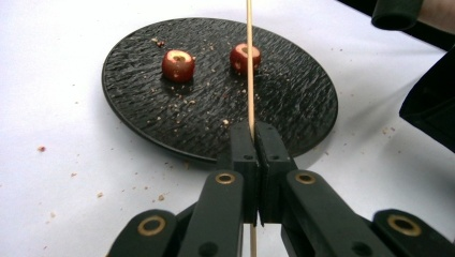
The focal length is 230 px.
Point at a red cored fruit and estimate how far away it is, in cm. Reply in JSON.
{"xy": [177, 64], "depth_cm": 20.2}
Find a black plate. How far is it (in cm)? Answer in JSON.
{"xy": [176, 114], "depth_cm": 18.1}
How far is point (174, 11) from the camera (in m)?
0.330
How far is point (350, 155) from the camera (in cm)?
19.8
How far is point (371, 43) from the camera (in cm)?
36.6
